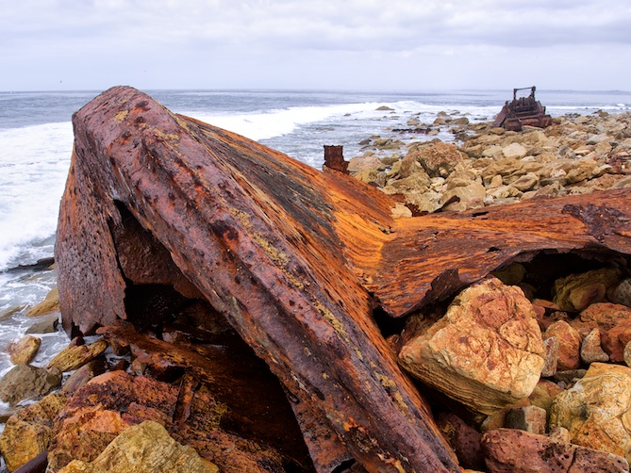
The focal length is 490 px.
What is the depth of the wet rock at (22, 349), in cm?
426.6
